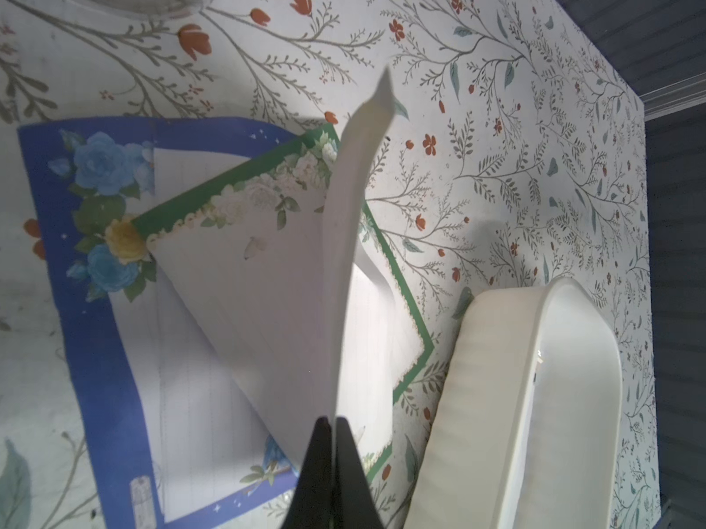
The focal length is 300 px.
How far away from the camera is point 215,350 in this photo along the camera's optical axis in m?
0.133

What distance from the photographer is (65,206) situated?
4.10 inches

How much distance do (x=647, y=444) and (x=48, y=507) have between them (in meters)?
0.771

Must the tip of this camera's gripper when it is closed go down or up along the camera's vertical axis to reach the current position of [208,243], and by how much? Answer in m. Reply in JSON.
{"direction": "up", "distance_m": 0.059}

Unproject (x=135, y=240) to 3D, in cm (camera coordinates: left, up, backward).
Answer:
(8.9, 0.9, -11.4)

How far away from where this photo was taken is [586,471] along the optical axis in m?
0.255

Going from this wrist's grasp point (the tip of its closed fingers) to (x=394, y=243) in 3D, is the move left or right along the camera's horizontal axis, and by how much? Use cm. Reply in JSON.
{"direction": "right", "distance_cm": 3.6}

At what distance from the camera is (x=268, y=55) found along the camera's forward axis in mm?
161

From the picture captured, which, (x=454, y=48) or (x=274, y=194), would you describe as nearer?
(x=274, y=194)

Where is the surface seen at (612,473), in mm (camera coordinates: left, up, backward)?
(-199, -152, -246)

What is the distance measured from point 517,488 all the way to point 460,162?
10.77 inches

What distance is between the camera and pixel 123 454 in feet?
0.375

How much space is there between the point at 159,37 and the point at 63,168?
7.1 cm

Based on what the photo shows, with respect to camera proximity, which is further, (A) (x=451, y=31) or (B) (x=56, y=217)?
(A) (x=451, y=31)

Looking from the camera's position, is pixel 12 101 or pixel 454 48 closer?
pixel 12 101

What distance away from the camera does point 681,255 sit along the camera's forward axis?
0.614m

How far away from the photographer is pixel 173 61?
132 mm

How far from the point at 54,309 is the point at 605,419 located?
37.0 cm

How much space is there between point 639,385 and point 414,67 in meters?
0.612

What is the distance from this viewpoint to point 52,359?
0.104 metres

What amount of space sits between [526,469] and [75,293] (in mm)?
355

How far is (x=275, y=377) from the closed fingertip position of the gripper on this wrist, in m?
0.061

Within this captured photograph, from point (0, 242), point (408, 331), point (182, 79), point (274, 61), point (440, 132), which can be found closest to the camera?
point (0, 242)

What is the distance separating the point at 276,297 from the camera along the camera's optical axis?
14.8 cm

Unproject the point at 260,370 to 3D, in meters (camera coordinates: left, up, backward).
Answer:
(0.046, -0.049, -0.144)

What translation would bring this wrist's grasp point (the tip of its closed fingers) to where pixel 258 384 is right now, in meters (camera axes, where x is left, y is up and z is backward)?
(0.040, -0.005, -0.049)

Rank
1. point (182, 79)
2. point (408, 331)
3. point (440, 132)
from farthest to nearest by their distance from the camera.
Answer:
point (440, 132)
point (408, 331)
point (182, 79)
